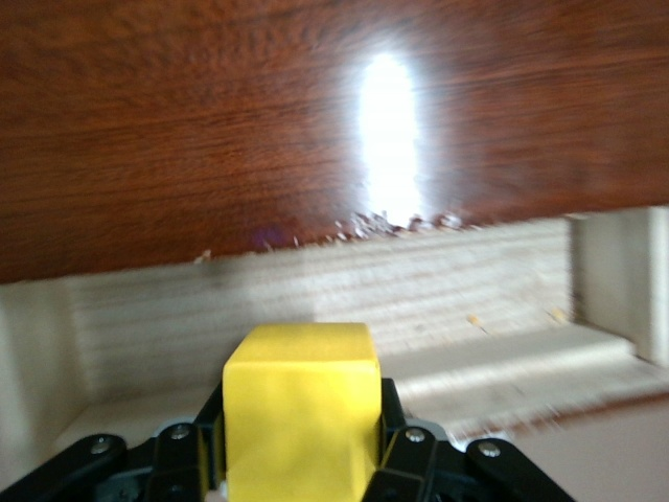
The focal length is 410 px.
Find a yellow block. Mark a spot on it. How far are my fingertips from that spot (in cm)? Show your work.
Where the fingertips would meet: pixel (310, 400), depth ≈ 16.4 cm
Yellow block: pixel (300, 382), depth ≈ 13.0 cm
Ahead = object depth − fingertip depth = 13.0 − 16.4 = -3.4 cm
Right of the fingertips ≈ -0.1 cm
Down from the fingertips ≈ -1.8 cm
Straight-line distance = √(ahead² + right² + down²) = √((-3.4)² + (-0.1)² + (-1.8)²) = 3.8 cm
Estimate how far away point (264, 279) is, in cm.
22.8
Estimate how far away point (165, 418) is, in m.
0.206
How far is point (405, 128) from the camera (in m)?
0.150
